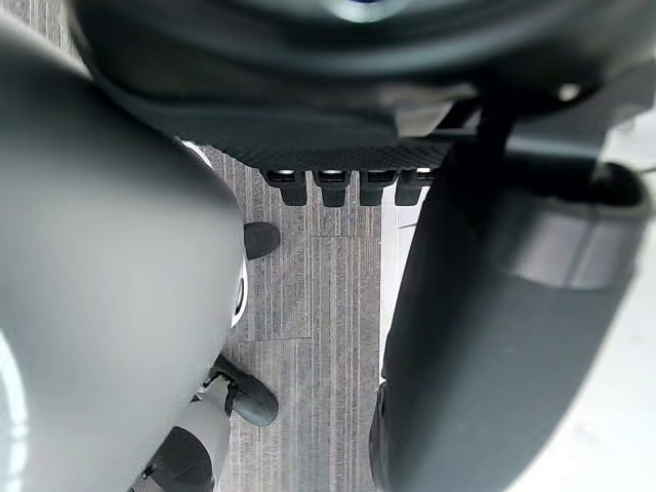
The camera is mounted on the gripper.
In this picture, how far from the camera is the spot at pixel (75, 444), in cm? approximately 6.0 centimetres
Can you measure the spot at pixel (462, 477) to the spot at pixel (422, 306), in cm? approximately 3.5 centimetres
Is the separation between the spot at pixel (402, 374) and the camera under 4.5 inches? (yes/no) yes
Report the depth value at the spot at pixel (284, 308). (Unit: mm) approximately 621 millimetres
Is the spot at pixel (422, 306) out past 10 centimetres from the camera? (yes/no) no
